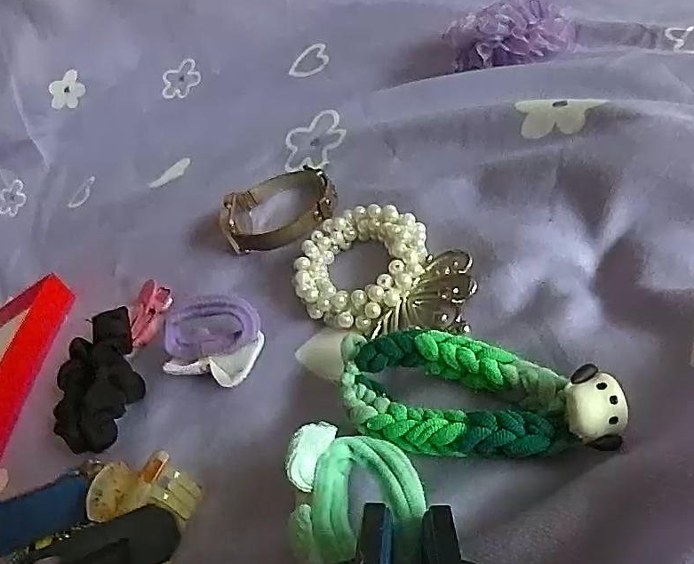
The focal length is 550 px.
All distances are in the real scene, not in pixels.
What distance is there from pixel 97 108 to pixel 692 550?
23.40 inches

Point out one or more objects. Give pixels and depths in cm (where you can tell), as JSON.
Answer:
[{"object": "green braided band", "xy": [451, 405]}, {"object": "mint-green hair tie", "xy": [340, 489]}, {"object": "purple flower", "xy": [509, 31], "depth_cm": 28.1}]

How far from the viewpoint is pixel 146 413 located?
228 millimetres

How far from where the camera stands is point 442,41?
36.2 cm

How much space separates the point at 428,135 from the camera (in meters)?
0.268

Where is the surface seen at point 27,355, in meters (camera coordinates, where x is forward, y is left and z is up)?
(0.327, 0.220, -0.040)

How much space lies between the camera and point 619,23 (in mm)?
298

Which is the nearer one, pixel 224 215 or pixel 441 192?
pixel 441 192

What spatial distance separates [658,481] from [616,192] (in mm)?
115

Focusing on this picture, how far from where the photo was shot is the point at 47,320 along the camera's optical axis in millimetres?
352

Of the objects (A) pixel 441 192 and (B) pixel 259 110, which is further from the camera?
(B) pixel 259 110

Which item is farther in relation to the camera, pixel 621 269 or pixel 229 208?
pixel 229 208

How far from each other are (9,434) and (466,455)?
0.982 feet

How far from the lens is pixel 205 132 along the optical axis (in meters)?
0.428

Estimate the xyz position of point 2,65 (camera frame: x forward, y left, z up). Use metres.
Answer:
(0.494, 0.388, 0.260)

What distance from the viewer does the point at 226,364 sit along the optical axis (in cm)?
21.2

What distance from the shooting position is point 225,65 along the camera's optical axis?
47.8 cm

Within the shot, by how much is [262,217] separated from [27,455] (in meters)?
0.191
